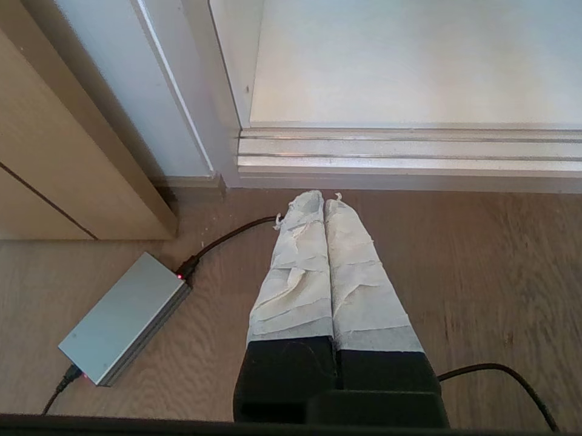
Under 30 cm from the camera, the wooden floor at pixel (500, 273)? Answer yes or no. No
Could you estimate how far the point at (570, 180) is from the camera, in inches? Relative to the camera, the point at (570, 180) sits at a depth of 30.0 in.
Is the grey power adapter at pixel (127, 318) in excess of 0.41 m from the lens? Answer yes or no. Yes
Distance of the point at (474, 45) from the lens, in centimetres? Relative to the camera, the point at (474, 45) sits at a depth of 87.6 cm.
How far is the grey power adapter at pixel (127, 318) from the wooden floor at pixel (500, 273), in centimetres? The estimated distance from the wooden floor at pixel (500, 273) to the grey power adapter at pixel (127, 318) is 67.3 cm.
